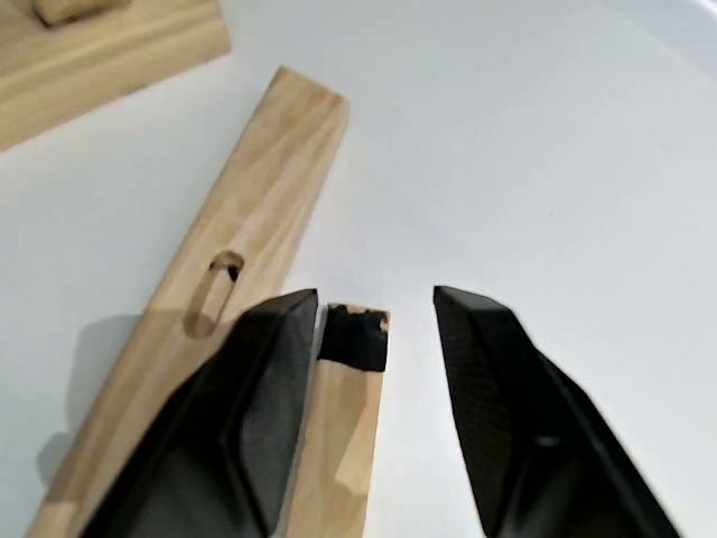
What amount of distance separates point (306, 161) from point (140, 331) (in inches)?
3.56

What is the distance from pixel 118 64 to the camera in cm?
14.4

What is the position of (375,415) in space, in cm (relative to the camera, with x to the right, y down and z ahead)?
(0.4, 4.6, 11.9)

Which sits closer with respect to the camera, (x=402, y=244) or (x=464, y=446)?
(x=464, y=446)

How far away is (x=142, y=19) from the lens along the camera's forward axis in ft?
0.47

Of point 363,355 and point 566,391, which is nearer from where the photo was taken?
point 566,391

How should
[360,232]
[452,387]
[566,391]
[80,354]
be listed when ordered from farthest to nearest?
[360,232] → [80,354] → [452,387] → [566,391]

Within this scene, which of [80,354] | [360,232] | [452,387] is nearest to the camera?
[452,387]

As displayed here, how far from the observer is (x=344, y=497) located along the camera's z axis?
0.355 ft

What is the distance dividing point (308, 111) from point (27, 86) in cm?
10.8

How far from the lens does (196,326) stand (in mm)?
115

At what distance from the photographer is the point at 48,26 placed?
0.13m

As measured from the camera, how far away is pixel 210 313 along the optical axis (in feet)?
0.39

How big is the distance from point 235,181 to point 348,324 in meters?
0.07

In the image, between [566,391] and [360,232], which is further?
[360,232]

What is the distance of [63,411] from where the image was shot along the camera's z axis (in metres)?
0.12

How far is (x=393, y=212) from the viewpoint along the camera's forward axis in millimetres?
166

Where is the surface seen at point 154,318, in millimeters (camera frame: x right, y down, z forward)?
(-70, 11, 114)

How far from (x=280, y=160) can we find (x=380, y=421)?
11.3 centimetres

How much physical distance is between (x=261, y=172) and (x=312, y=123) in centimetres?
3.4

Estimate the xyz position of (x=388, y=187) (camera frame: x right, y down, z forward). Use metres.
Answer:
(0.012, -0.049, 0.171)

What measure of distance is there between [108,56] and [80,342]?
117 mm

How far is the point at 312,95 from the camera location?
0.16 meters
